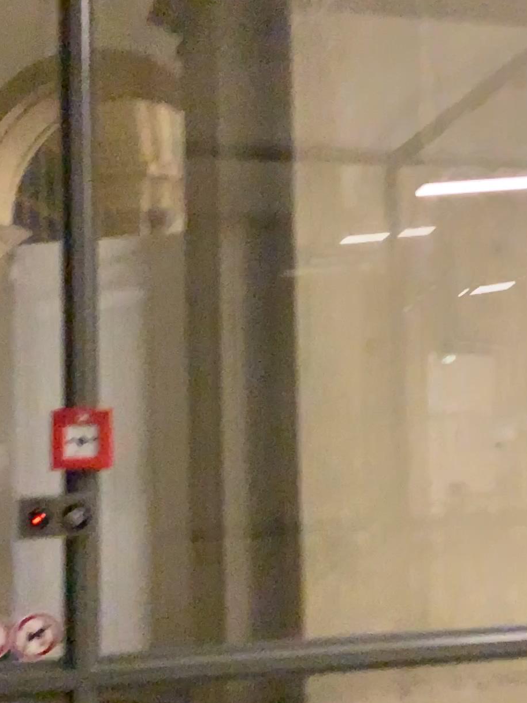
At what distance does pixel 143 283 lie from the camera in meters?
2.15

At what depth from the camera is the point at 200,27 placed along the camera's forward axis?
2.92m

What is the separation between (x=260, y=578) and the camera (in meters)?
2.70

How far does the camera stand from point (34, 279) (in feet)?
6.90

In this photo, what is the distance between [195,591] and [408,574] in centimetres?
63

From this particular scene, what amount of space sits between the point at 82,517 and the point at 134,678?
1.31 feet

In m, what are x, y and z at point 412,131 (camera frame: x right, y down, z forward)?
(0.44, -0.65, 2.79)

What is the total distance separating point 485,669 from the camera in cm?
268

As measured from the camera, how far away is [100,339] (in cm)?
208

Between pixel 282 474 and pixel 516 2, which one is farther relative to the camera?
pixel 516 2

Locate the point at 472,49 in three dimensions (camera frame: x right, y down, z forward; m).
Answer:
(0.64, -0.92, 2.87)

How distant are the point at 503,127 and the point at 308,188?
67cm

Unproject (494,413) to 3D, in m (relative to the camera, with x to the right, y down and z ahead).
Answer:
(0.69, 0.19, 2.78)

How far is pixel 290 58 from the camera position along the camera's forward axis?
106 inches

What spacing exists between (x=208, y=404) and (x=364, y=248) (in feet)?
2.14

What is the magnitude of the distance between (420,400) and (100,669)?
1.23 meters

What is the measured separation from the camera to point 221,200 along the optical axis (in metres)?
2.82

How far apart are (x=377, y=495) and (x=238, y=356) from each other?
0.57 metres

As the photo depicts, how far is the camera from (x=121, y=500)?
206 cm
